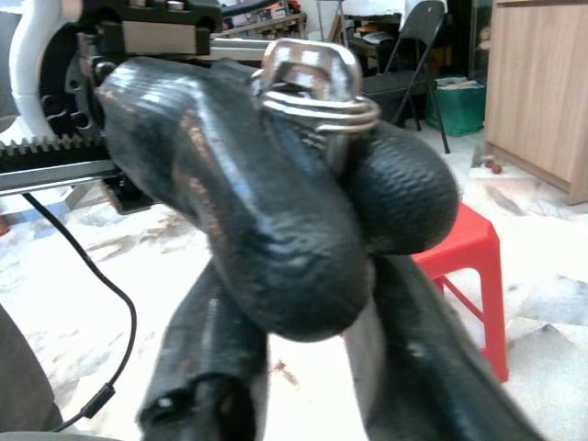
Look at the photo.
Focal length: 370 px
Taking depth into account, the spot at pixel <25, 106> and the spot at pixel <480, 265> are 77 cm apart.
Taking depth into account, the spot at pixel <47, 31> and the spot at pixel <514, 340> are 113 cm apart.
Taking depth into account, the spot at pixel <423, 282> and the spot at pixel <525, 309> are 116 cm apart.
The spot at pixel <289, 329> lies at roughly 6 cm from the camera.
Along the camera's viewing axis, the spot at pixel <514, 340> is 95 cm out.
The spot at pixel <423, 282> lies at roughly 7 cm from the camera.
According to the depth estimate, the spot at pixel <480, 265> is 72 cm from the camera.
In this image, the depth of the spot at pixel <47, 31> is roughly 10 cm.
